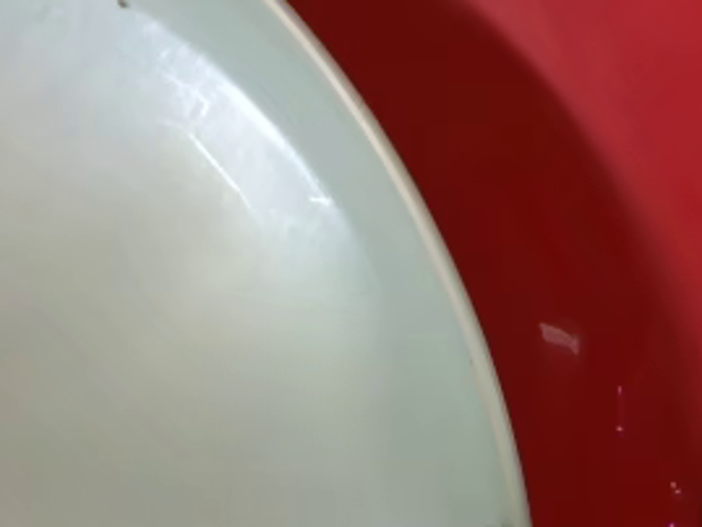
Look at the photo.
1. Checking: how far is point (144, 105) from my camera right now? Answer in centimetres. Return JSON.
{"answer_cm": 11.4}
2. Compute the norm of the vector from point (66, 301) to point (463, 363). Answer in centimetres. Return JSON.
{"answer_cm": 5.5}
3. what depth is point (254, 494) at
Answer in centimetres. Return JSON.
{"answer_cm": 11.6}
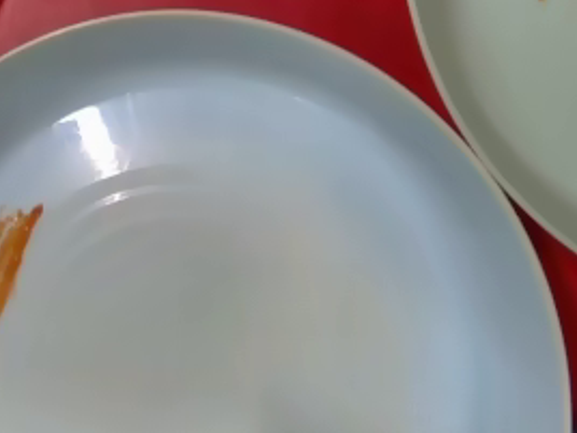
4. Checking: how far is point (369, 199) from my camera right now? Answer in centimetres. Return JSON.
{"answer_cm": 18.0}
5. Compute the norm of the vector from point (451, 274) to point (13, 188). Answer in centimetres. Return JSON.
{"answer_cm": 11.8}
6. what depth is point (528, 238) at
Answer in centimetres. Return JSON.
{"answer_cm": 17.7}
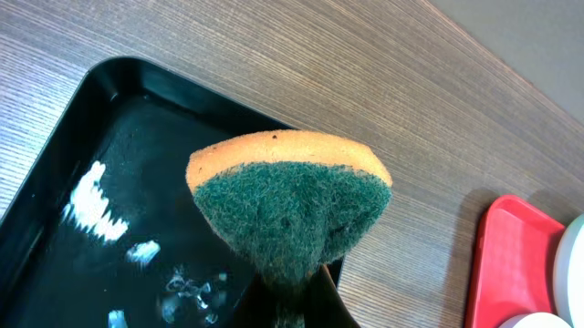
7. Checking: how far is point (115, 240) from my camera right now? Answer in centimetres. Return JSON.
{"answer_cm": 18.6}
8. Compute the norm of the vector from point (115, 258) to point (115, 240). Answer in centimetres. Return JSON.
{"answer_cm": 1.1}
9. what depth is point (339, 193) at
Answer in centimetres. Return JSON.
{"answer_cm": 7.6}
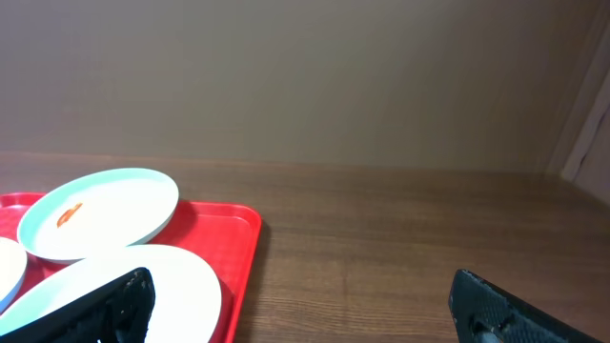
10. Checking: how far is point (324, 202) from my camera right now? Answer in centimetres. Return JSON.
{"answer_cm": 50.4}
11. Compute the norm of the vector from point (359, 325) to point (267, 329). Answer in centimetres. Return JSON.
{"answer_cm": 8.8}
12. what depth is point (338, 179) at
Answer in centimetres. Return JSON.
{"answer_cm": 57.9}
